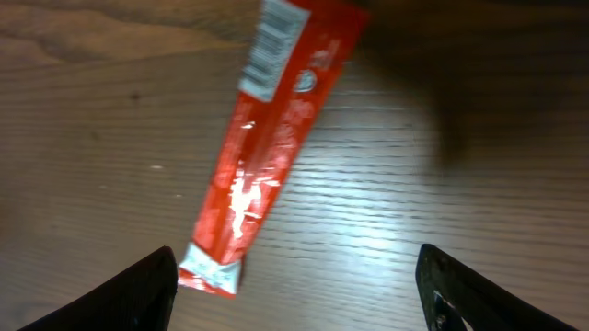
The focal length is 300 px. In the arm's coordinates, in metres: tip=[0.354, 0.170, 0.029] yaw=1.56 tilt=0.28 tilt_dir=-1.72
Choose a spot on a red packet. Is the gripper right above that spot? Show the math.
Red packet: pixel (309, 28)
Where the gripper would land: (318, 209)
Error right in the image: about -0.004 m
Error up in the image: about 0.073 m
Image right, in the arm's axes = (cos(yaw), sin(yaw)) = (cos(1.56), sin(1.56)) = (0.011, 1.000)
Image up, in the arm's axes = (-sin(yaw), cos(yaw)) = (-1.000, 0.011)
Move = error right * image right + error up * image up = -0.004 * (0.011, 1.000) + 0.073 * (-1.000, 0.011) = (-0.073, -0.003) m
Target = tip + move = (0.354, 0.170) + (-0.073, -0.003) = (0.281, 0.167) m
Length of the move = sqrt((-0.073)^2 + (-0.003)^2) = 0.073 m
Lined up (within 0.02 m)? 0.073 >= 0.02, so no
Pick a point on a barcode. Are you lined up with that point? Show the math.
Barcode: pixel (281, 27)
Where the gripper would land: (318, 209)
Error right in the image: about -0.013 m
Error up in the image: about 0.073 m
Image right, in the arm's axes = (cos(yaw), sin(yaw)) = (cos(1.56), sin(1.56)) = (0.011, 1.000)
Image up, in the arm's axes = (-sin(yaw), cos(yaw)) = (-1.000, 0.011)
Move = error right * image right + error up * image up = -0.013 * (0.011, 1.000) + 0.073 * (-1.000, 0.011) = (-0.073, -0.012) m
Target = tip + move = (0.354, 0.170) + (-0.073, -0.012) = (0.281, 0.158) m
Length of the move = sqrt((-0.073)^2 + (-0.012)^2) = 0.074 m
Lined up (within 0.02 m)? 0.074 >= 0.02, so no
